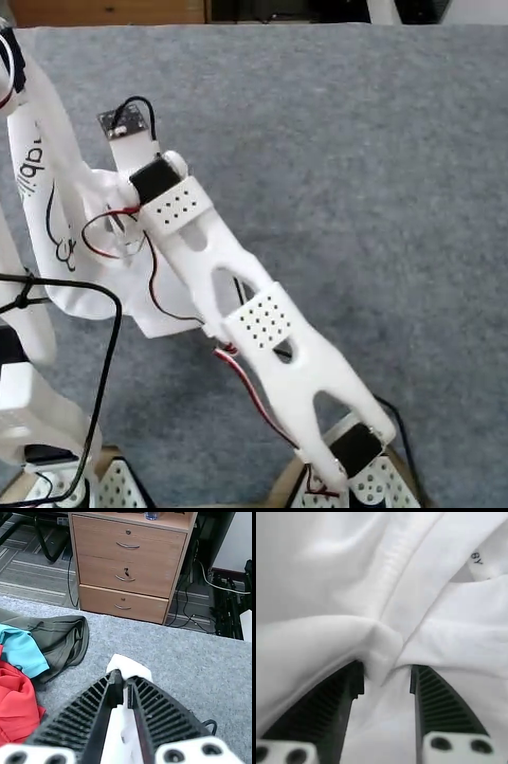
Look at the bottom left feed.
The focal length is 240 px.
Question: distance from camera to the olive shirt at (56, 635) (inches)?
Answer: 17.4 inches

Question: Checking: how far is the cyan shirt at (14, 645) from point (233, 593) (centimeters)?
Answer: 149.4 centimeters

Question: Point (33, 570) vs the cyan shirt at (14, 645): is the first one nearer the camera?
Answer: no

